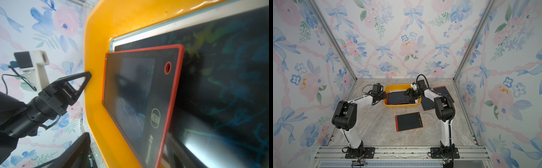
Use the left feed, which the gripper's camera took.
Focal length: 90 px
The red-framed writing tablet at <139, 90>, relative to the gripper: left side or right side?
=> To grasp the red-framed writing tablet at <139, 90>, the jaws have to slide right.
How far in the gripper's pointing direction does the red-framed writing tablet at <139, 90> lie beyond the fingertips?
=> Ignoring sideways offset, the red-framed writing tablet at <139, 90> is ahead of the fingertips along the tool axis by 6.2 centimetres.
